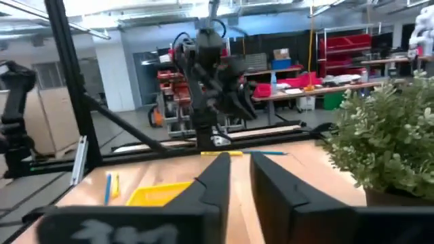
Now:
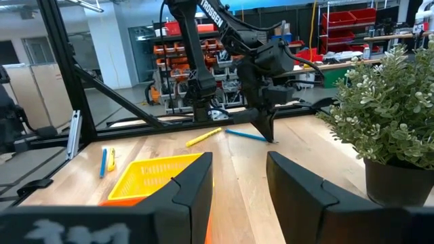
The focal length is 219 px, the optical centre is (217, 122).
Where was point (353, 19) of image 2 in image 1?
[350, 44]
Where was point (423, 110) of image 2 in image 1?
[413, 141]
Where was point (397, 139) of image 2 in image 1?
[392, 169]
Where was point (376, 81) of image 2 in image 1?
[369, 113]
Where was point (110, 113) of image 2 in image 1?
[112, 136]
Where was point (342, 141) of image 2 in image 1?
[341, 170]
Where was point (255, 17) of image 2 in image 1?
[255, 43]
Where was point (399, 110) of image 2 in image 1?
[391, 141]
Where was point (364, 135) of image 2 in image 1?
[360, 164]
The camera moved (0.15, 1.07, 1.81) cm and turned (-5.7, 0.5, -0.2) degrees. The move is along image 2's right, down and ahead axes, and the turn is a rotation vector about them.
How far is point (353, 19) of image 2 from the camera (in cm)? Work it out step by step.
In image 1: (350, 44)
Lens distortion: small
Without the rotation = (350, 44) rotated by (5.7, -0.5, 0.2) degrees = (353, 19)
Disparity in x = 353 - 353 = 0 px, too small to triangulate
Estimated depth ≈ 407.3 cm
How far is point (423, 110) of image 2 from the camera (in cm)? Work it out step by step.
In image 1: (413, 141)
Lens distortion: small
Without the rotation = (413, 141) rotated by (5.7, -0.5, 0.2) degrees = (409, 120)
Disparity in x = 409 - 423 = -14 px
Pixels from centre = 409 - 217 = 192 px
Depth = (focal length * move right - pixels from centre * move ahead) / disparity = (219 * 0.15 - 192 * 1.81) / (-14) = (32.85 - 347.52) / (-14) = -314.67 / (-14) = 22.5 cm
